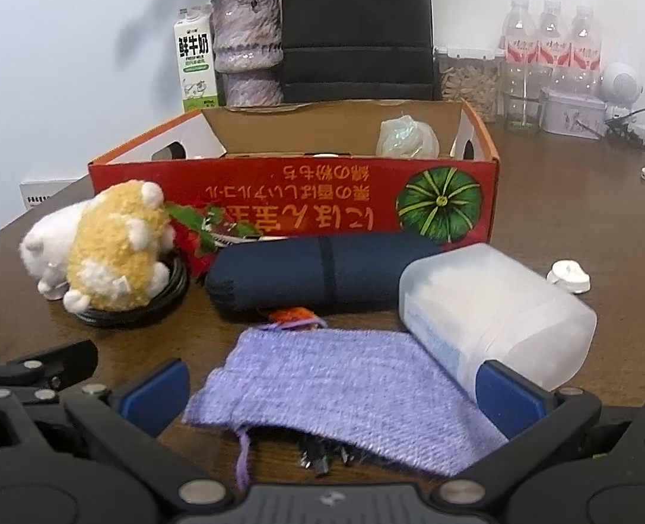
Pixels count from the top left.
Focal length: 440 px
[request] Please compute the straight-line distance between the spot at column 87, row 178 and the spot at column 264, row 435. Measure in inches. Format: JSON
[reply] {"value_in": 20.7}
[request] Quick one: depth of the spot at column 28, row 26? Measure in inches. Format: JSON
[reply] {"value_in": 35.7}
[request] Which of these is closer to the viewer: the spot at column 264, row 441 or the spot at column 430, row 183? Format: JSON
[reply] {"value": "spot at column 264, row 441"}
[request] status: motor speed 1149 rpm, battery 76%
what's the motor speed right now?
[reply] 1149 rpm
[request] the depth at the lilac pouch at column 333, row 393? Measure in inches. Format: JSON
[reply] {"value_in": 6.8}
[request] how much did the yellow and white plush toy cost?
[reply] i can't tell its price from a photo.
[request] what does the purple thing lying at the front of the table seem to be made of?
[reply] it looks like knitted or woven fabric.
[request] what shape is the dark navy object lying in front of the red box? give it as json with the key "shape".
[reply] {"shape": "cylinder"}
